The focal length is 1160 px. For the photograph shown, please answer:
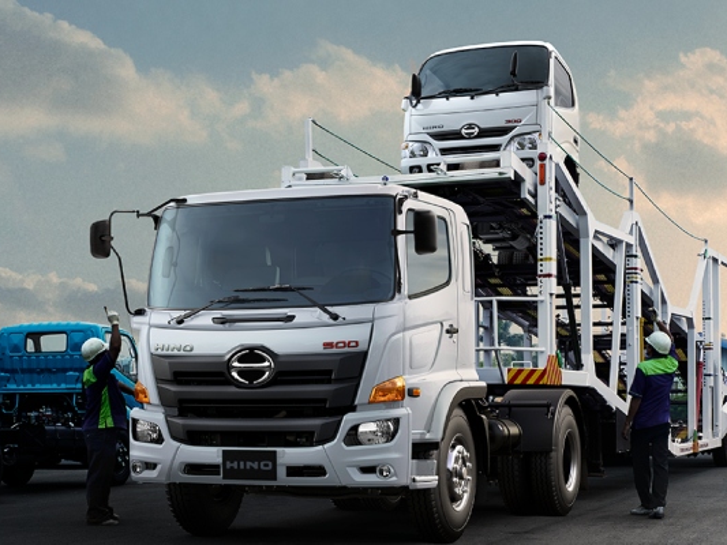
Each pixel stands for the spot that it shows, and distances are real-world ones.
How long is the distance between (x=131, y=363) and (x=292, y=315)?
29.4 ft

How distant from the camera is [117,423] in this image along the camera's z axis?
11.0 m

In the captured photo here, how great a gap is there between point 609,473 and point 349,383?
10.6 meters

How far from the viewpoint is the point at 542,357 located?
37.7 feet

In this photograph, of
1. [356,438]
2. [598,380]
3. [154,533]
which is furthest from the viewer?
[598,380]

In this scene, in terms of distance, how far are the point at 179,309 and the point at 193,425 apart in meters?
0.88

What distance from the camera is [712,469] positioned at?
19.2m

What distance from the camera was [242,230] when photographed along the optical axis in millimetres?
8991

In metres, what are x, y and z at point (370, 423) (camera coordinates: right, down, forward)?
(0.05, 1.07, 8.24)

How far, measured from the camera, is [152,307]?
893cm

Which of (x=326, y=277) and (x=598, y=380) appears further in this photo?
(x=598, y=380)

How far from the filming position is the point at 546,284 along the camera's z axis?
11.5m

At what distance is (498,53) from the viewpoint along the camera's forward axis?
14.0m

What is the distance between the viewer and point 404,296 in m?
8.46

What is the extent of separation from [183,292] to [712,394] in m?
12.0

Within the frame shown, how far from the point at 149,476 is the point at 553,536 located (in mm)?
3365

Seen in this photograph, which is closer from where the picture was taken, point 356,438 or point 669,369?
point 356,438

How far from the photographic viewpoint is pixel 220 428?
27.8 ft

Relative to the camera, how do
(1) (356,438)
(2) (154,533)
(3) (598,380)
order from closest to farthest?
(1) (356,438) → (2) (154,533) → (3) (598,380)

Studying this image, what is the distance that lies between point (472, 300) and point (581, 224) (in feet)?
12.3

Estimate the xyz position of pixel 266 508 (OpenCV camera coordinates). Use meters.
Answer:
(-1.02, 2.49, 12.23)

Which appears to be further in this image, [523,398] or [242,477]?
[523,398]

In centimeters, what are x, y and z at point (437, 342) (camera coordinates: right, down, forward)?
(57, 54, 893)
